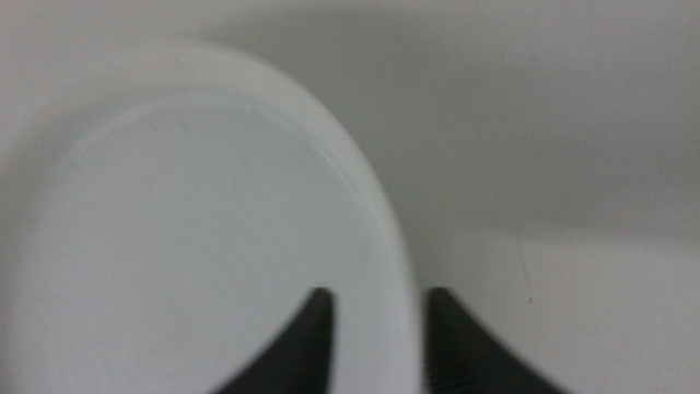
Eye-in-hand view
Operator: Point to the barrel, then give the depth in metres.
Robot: not in frame
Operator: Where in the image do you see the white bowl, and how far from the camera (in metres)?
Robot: x=197, y=252, 0.177 m
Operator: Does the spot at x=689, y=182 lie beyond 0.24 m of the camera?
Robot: nope
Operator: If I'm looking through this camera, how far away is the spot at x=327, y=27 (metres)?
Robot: 0.186 m
